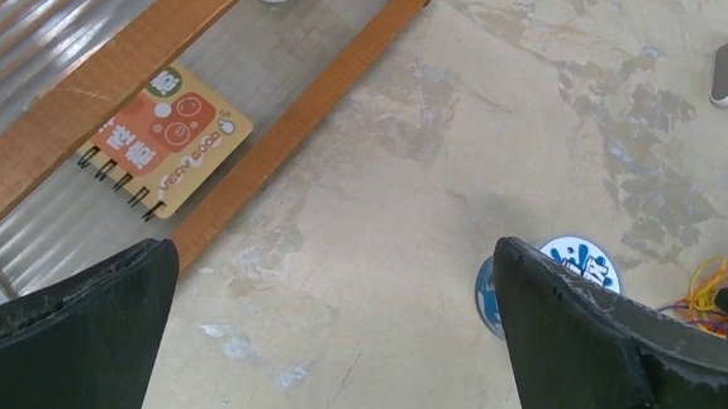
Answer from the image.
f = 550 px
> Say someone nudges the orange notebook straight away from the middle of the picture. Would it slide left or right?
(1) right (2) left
2
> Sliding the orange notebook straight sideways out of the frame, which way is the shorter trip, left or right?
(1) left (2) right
1
